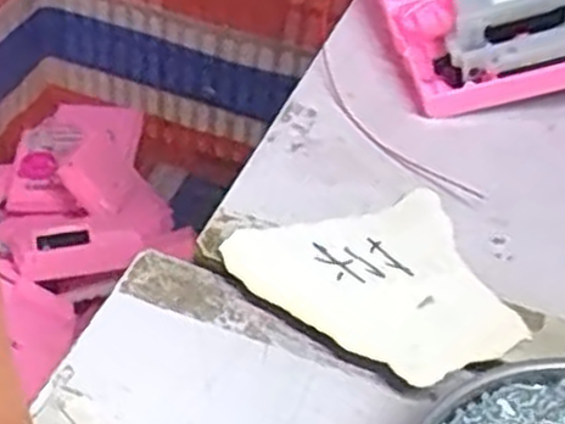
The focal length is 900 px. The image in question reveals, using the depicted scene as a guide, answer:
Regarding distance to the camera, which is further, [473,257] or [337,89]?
[337,89]

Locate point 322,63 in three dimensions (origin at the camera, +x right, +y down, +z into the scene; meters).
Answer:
(0.018, -0.072, 0.455)

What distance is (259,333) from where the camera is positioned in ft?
1.121

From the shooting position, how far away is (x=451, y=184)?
0.404 m

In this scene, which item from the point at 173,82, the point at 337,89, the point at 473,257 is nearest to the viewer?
the point at 473,257

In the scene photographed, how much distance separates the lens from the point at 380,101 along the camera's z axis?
17.51 inches

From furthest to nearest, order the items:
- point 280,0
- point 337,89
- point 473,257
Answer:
point 280,0 → point 337,89 → point 473,257

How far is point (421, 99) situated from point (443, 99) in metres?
0.013

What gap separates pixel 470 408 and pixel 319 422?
5.1 centimetres

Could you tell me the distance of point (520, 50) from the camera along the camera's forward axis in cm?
43.3

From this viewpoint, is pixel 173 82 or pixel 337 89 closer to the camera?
pixel 337 89

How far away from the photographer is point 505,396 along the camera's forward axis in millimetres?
309

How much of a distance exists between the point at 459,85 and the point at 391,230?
9.7cm

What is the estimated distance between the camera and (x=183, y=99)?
1.342 metres

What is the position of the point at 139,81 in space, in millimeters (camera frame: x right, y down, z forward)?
(-218, -198, 1365)

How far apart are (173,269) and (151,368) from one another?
4.8cm

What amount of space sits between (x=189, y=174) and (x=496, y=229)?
1093 mm

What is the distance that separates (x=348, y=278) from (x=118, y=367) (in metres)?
0.097

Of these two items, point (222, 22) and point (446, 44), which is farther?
point (222, 22)

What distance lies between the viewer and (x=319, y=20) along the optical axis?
1.186 metres

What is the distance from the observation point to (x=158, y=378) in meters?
0.323

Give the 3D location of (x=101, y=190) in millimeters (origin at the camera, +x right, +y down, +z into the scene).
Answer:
(-214, -26, 1049)

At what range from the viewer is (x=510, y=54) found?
1.421 ft
